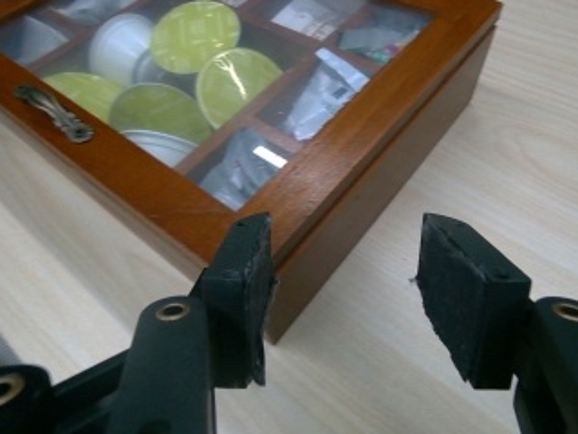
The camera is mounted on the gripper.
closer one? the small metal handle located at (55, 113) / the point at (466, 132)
Of the small metal handle located at (55, 113) and the point at (466, 132), nearest the camera position is the small metal handle located at (55, 113).
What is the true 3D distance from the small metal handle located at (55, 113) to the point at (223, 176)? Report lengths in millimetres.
Between the small metal handle located at (55, 113) and the point at (223, 176), the distance is 79 mm.
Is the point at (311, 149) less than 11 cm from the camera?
no
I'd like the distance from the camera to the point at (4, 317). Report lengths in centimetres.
Seen from the camera, the point at (4, 317) lies at a depth of 20.2 cm.
